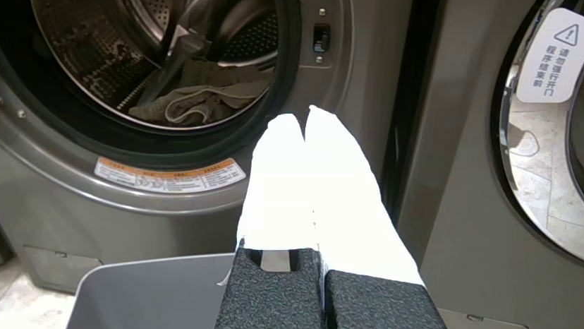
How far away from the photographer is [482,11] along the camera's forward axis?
0.476m

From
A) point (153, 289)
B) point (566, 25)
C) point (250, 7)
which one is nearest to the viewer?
point (566, 25)

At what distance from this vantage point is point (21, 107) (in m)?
0.678

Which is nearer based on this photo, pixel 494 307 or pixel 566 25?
pixel 566 25

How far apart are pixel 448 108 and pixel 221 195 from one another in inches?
14.05

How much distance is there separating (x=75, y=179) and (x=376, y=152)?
1.573ft

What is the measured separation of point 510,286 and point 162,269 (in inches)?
20.23

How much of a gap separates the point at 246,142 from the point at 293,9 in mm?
204

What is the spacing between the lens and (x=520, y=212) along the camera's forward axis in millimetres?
610

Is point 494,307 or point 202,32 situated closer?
point 494,307

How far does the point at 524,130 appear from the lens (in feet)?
1.759

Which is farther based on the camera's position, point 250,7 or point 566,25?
point 250,7

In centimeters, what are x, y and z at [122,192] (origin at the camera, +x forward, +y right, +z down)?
(73.3, -27.9, 4.5)

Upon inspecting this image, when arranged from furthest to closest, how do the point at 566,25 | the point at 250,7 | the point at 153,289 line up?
1. the point at 250,7
2. the point at 153,289
3. the point at 566,25

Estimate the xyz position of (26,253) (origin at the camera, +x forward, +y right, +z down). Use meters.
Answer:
(0.859, -0.516, 0.173)

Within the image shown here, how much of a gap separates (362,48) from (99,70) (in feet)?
1.783

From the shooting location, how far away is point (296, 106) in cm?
62.9

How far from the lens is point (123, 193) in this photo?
2.407 ft

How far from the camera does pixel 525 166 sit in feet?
1.854

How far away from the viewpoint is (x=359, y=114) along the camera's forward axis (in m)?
0.588

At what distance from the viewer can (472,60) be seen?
51.1cm

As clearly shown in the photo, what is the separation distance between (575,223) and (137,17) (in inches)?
38.00

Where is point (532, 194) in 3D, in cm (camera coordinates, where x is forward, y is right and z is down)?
(58.7, 29.8, 3.7)
